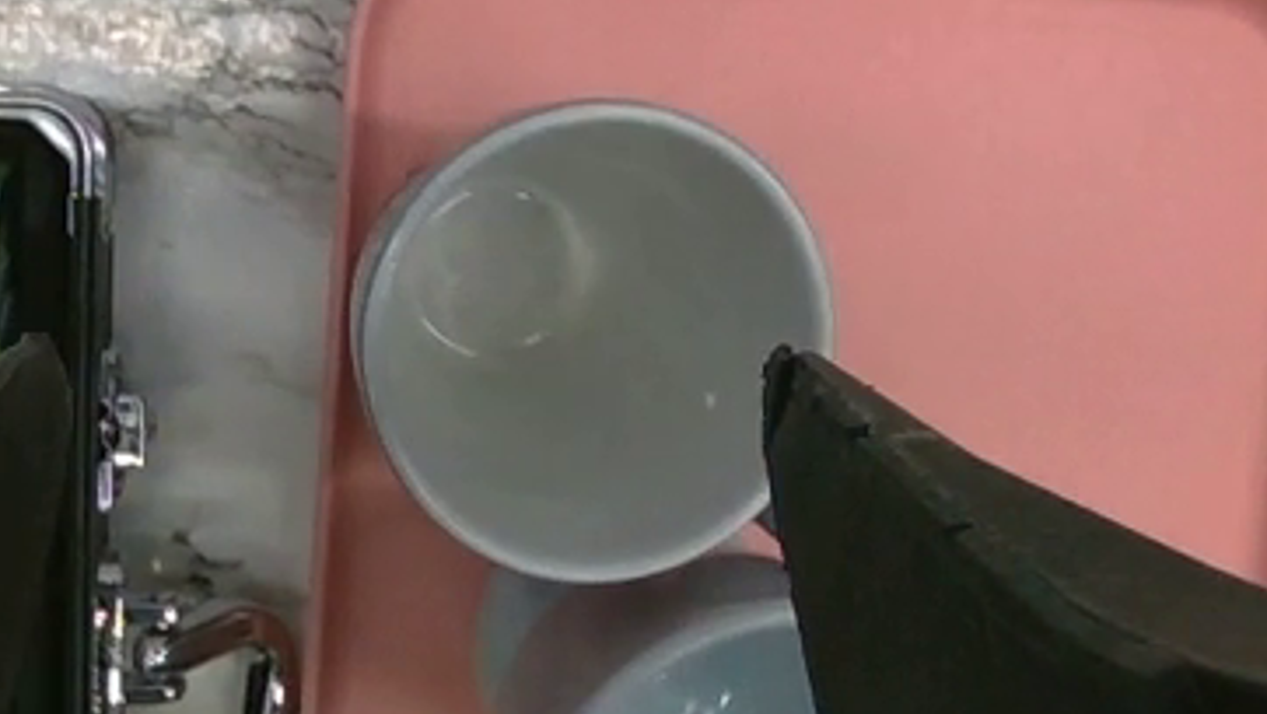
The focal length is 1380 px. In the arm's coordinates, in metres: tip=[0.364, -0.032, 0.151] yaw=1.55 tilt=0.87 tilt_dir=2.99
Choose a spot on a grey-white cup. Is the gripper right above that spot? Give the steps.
Grey-white cup: at (575, 295)
Spot straight below the gripper: (379, 340)
Gap right in the picture ≈ 0.045 m
Gap up in the picture ≈ 0.000 m
Picture right, in the arm's axes = (cos(yaw), sin(yaw)) = (cos(1.55), sin(1.55)) = (0.021, 1.000)
Picture up, in the arm's axes = (-sin(yaw), cos(yaw)) = (-1.000, 0.021)
Move = gap right × picture right + gap up × picture up = 0.045 × (0.021, 1.000) + 0.000 × (-1.000, 0.021) = (0.001, 0.045) m
New position = tip + move = (0.364, -0.032) + (0.001, 0.045) = (0.365, 0.013) m
Distance to move = √(0.001² + 0.045²) = 0.045 m
Lined up (within 0.02 m)? 0.045 ≥ 0.02, so no
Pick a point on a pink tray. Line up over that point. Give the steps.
Pink tray: at (1072, 166)
Spot straight below the gripper: (379, 340)
Gap right in the picture ≈ 0.159 m
Gap up in the picture ≈ 0.025 m
Picture right, in the arm's axes = (cos(yaw), sin(yaw)) = (cos(1.55), sin(1.55)) = (0.021, 1.000)
Picture up, in the arm's axes = (-sin(yaw), cos(yaw)) = (-1.000, 0.021)
Move = gap right × picture right + gap up × picture up = 0.159 × (0.021, 1.000) + 0.025 × (-1.000, 0.021) = (-0.022, 0.160) m
New position = tip + move = (0.364, -0.032) + (-0.022, 0.160) = (0.342, 0.128) m
Distance to move = √((-0.022)² + 0.160²) = 0.162 m
Lined up before moving (within 0.02 m)? 0.162 ≥ 0.02, so no
